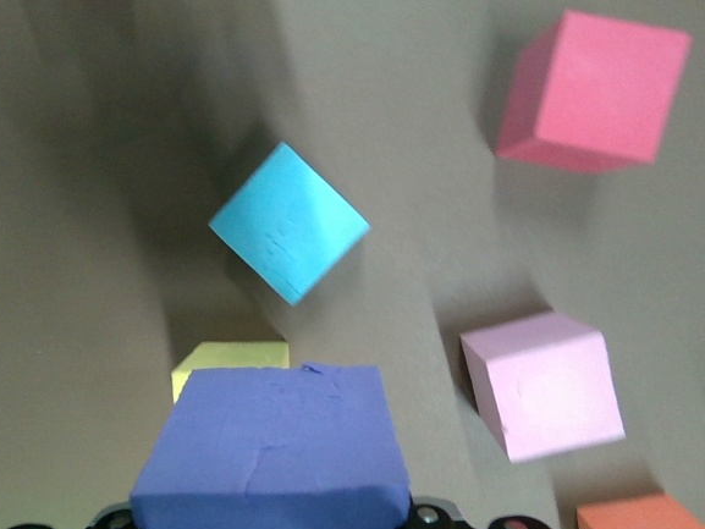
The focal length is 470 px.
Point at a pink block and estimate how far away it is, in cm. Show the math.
Location: (595, 80)
Endpoints: (513, 79), (669, 109)
Apparent size = √((669 - 513)² + (109 - 79)²) = 159 px
Real size ≈ 8.1 cm
Depth = focal length · real size / apparent size = 470 · 8.1 / 159 = 23.9 cm
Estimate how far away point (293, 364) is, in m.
0.32
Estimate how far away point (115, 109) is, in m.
0.29
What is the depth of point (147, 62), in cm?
29.0
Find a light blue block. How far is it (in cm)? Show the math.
Location: (285, 222)
Endpoints: (245, 183), (332, 266)
Apparent size = √((332 - 245)² + (266 - 183)²) = 120 px
Real size ≈ 6.1 cm
Depth = focal length · real size / apparent size = 470 · 6.1 / 120 = 23.9 cm
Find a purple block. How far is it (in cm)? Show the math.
Location: (271, 483)
Endpoints: (139, 475), (407, 475)
Apparent size = 407 - 139 = 268 px
Real size ≈ 6.4 cm
Depth = focal length · real size / apparent size = 470 · 6.4 / 268 = 11.2 cm
